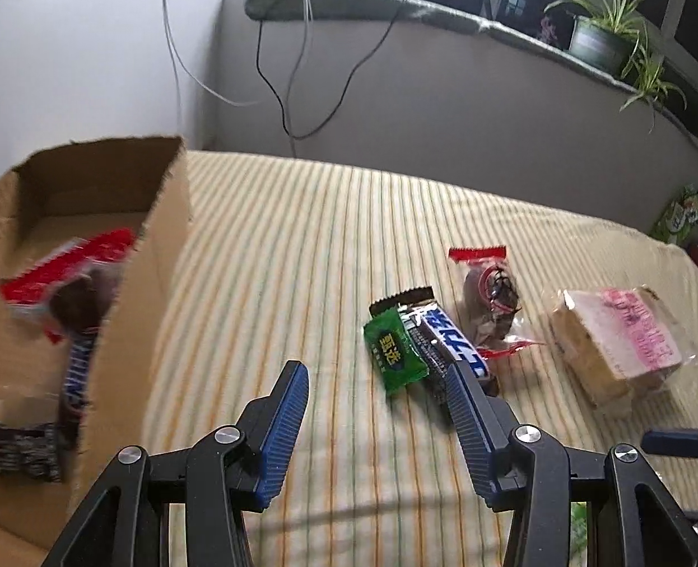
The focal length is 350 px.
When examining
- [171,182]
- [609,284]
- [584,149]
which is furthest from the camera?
[584,149]

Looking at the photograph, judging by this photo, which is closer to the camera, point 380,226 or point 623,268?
point 380,226

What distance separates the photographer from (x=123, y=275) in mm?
111

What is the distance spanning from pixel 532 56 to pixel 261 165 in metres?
0.548

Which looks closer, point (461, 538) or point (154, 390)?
point (461, 538)

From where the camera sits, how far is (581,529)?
10.8 cm

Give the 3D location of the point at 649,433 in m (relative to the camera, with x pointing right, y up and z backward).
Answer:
(0.172, -0.090, -0.128)

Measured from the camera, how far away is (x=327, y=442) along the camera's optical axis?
0.142 metres

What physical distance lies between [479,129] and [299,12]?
401 mm

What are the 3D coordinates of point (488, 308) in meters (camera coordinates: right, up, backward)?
(0.079, -0.014, -0.184)

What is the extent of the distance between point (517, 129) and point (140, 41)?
2.169ft

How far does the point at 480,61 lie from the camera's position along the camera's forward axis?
494 millimetres

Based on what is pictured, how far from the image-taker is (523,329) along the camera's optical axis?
0.678 feet

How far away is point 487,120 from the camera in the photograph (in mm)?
573

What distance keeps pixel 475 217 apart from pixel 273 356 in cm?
21.6

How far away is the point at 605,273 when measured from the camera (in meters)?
0.269

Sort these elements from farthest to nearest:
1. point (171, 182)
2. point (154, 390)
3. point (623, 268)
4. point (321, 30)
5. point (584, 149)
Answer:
1. point (584, 149)
2. point (321, 30)
3. point (623, 268)
4. point (171, 182)
5. point (154, 390)

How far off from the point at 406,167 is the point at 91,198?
575 mm

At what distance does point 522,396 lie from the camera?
17.2cm

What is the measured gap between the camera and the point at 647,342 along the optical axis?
0.543ft

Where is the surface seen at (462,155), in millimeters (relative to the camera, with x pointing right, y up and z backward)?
(225, 257, -630)

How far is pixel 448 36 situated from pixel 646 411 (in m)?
0.606
